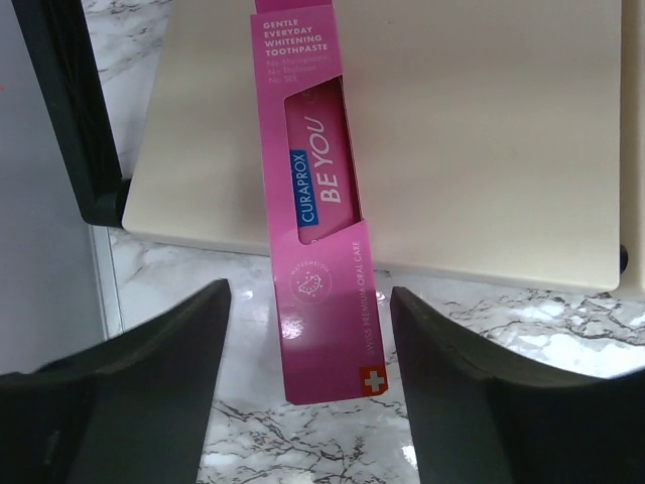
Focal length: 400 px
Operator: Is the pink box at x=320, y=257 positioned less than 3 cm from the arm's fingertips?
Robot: Yes.
